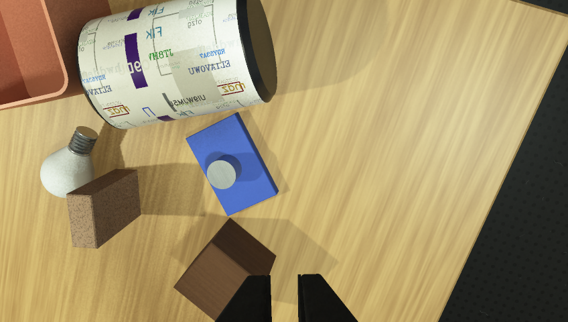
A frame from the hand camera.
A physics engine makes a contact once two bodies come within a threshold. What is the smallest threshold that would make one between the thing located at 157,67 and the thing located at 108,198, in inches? approx. 1.7in
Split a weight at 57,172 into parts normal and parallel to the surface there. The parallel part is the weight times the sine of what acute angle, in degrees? approx. 21 deg
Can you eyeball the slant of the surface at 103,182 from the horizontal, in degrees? approx. 90 deg
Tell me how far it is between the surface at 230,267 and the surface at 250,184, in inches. approx. 2.5in
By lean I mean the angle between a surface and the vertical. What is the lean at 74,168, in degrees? approx. 45 deg
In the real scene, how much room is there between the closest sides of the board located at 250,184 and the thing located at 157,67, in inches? approx. 0.6in
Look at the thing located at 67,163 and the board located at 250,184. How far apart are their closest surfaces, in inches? approx. 2.6in
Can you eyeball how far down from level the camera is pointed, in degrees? approx. 73 deg
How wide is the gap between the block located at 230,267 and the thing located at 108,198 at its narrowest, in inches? approx. 2.2in
